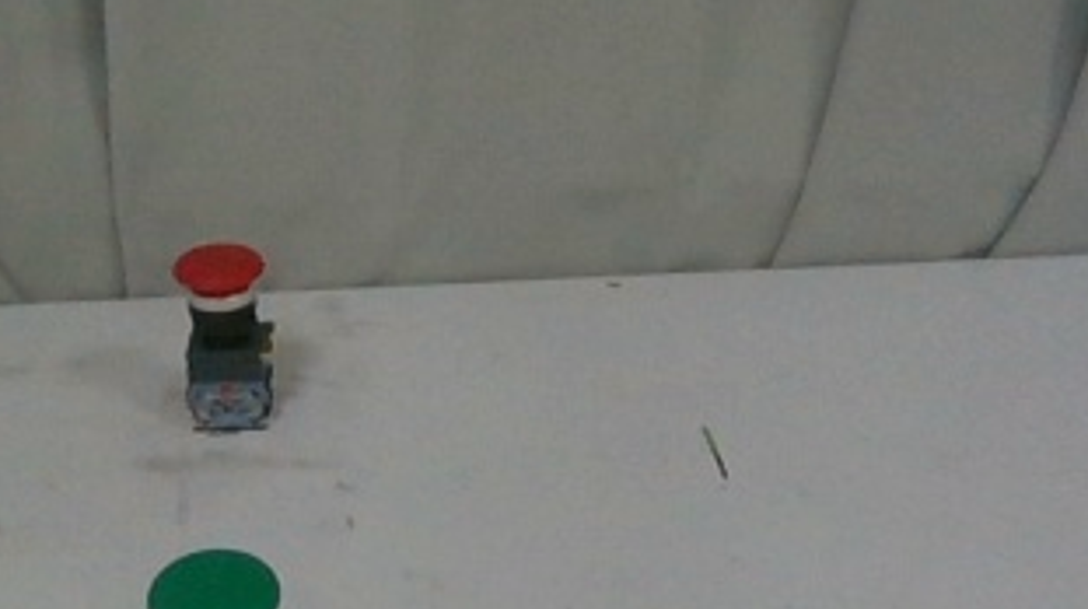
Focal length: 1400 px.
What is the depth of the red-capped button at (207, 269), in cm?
57.3
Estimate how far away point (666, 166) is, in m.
0.68
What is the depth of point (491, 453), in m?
0.59
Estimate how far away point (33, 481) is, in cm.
58.0
